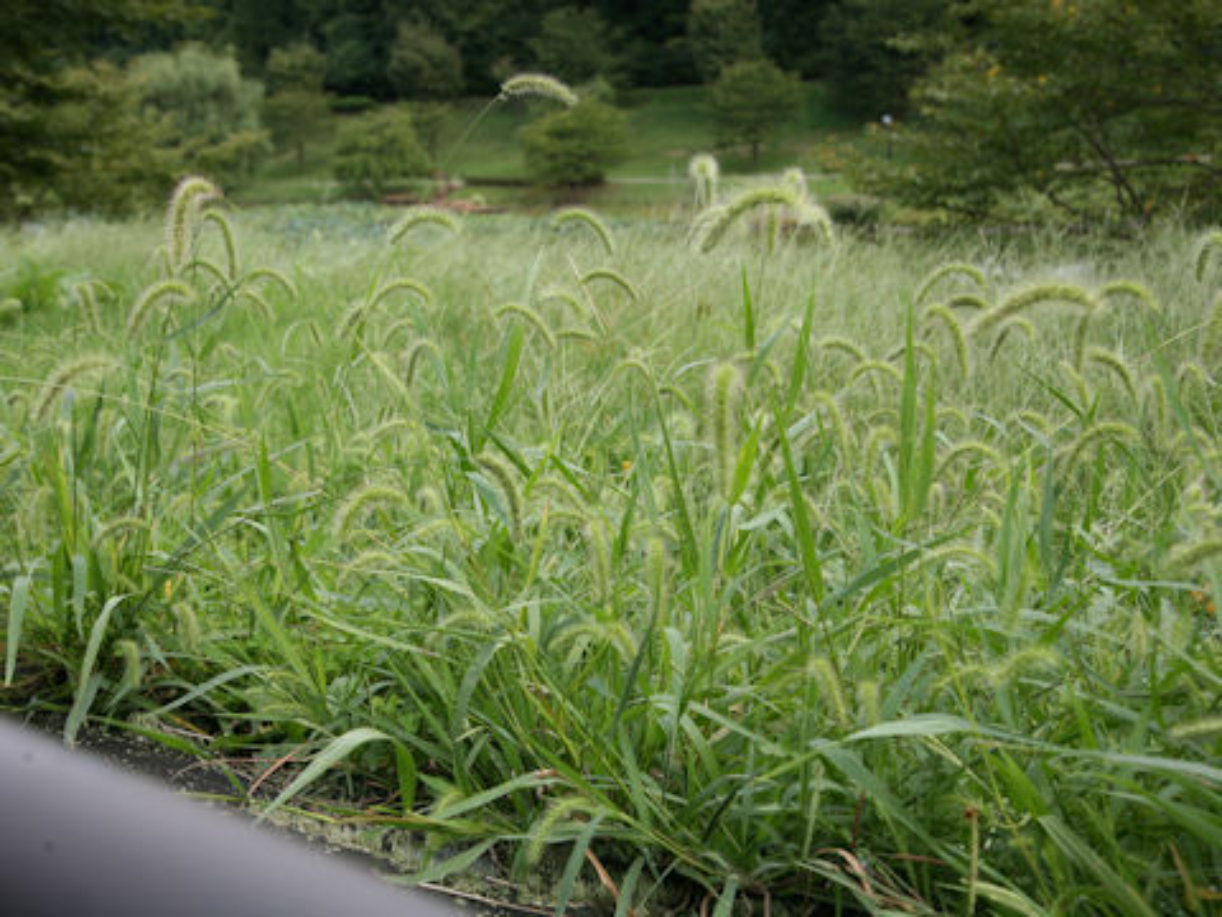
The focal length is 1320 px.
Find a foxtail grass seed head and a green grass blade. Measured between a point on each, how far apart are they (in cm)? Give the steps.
Foxtail grass seed head: at (724, 419), depth ≈ 104.7 cm
Green grass blade: at (87, 671), depth ≈ 107.7 cm
Gap across the image ≈ 55.6 cm
Depth gap = 107.7 - 104.7 = 3.0 cm
Straight-line distance = sqrt(gap across the image^2 + depth gap^2) = sqrt(55.6^2 + 3.0^2) = 55.7 cm
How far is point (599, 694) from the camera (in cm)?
106.8
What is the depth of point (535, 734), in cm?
106.8
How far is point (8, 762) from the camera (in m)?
1.012
